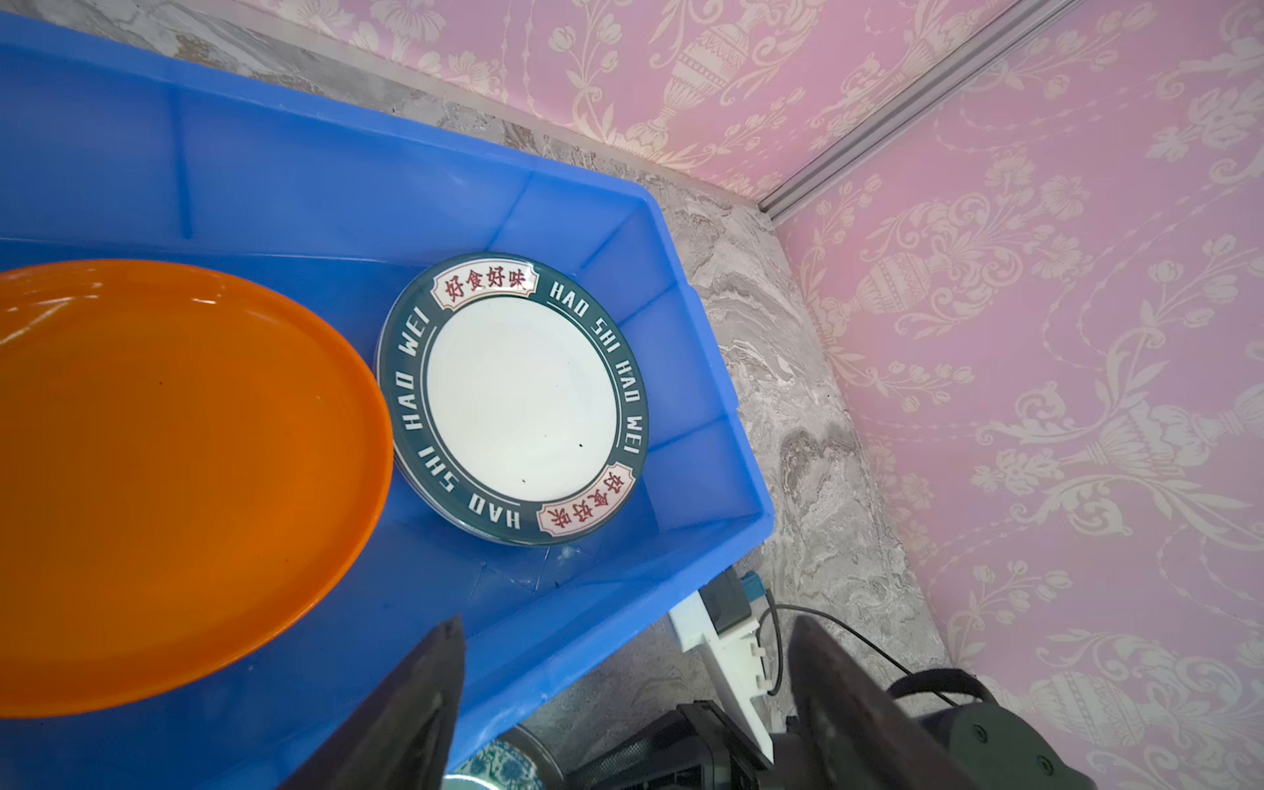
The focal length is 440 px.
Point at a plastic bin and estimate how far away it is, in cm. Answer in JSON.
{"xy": [168, 160], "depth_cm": 17.4}
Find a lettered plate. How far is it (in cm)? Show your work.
Position in the image: (511, 385)
Endpoints: (480, 254), (548, 544)
Span in the image = √((548 - 480)² + (544 - 254)²) = 298 px
Physical span ≈ 17.5 cm
Depth = focal length × physical span / span in the image = 440 × 17.5 / 298 = 25.8 cm
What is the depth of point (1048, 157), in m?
0.54
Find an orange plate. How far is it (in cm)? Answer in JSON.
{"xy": [195, 423], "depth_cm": 17.8}
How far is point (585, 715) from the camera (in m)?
0.27
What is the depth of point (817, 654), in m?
0.08
